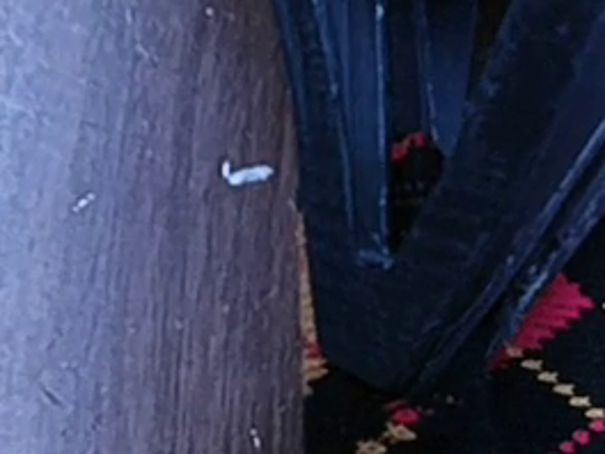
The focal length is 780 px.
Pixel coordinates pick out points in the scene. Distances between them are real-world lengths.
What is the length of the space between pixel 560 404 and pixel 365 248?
0.04 metres

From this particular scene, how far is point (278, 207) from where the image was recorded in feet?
0.41

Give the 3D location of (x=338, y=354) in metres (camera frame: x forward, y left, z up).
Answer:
(0.101, -0.004, -0.017)

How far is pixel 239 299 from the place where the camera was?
0.12 metres

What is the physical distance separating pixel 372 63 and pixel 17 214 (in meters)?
0.06

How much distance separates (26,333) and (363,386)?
0.05 meters

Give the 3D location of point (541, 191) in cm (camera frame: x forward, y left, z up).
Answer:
(8.1, -2.6, 0.4)

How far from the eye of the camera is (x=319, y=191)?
101mm

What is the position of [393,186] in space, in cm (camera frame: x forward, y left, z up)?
(10.3, -1.2, 0.5)

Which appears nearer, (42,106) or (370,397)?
(370,397)

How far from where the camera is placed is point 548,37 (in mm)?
72

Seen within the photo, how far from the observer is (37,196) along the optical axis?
0.12 m

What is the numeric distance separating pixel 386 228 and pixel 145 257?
0.04 metres

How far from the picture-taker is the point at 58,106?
120mm

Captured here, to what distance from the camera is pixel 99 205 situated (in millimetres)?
118

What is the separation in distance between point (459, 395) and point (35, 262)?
0.212 ft

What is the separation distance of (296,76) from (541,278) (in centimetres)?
4.1

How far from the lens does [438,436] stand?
94 mm

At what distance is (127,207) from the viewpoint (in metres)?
0.12
